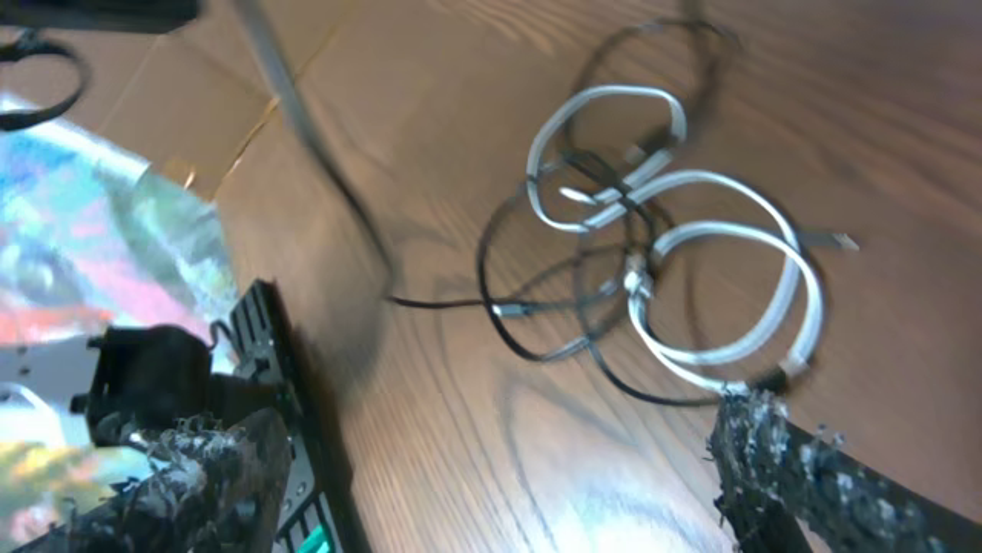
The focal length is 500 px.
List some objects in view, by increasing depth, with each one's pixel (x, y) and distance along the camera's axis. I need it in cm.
1. thin black cable: [714, 46]; 34.1 cm
2. thin black cable: [513, 300]; 36.5 cm
3. thin black cable: [591, 165]; 36.8 cm

